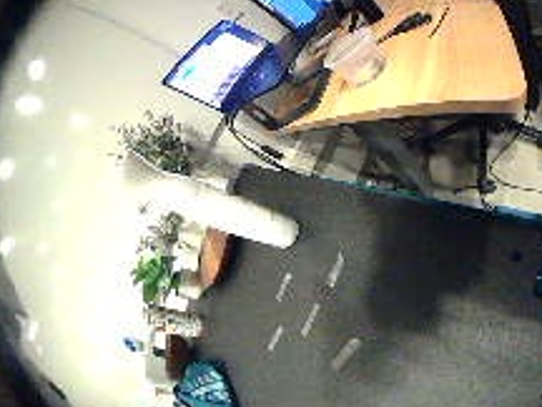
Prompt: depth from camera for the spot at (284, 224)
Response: 27.7 cm.

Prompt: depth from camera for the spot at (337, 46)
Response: 29.9 cm.

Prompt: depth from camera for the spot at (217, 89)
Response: 53.0 cm.

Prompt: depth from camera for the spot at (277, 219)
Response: 27.5 cm.

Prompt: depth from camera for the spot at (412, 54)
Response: 21.3 cm.

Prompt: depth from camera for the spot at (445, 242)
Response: 11.3 cm.

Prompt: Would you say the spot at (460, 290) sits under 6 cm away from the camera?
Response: No.

